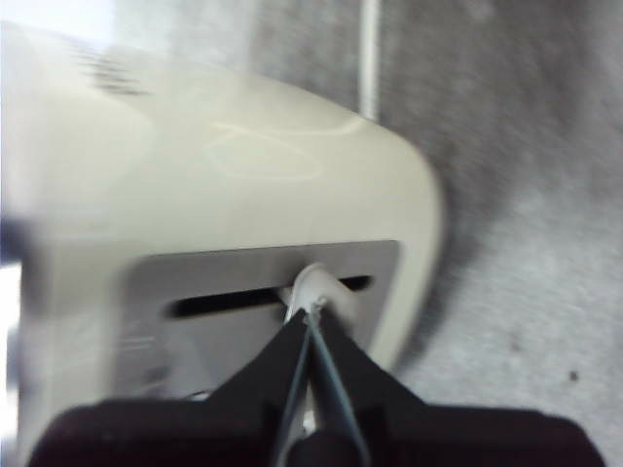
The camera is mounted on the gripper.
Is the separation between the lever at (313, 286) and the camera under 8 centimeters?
No.
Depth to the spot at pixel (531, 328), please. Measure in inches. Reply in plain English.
The estimated depth of the spot at pixel (531, 328) from the camera is 7.1 inches.
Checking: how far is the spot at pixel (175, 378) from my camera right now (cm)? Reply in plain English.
Looking through the camera, the spot at pixel (175, 378) is about 13.5 centimeters away.
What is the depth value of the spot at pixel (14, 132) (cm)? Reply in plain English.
From the viewpoint of this photo, the spot at pixel (14, 132) is 10.7 centimeters away.
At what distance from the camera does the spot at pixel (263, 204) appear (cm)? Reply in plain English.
The spot at pixel (263, 204) lies at roughly 13.1 centimeters from the camera.
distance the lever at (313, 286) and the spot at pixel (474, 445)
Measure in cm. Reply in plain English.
The estimated distance from the spot at pixel (474, 445) to the lever at (313, 286) is 8.5 centimeters.
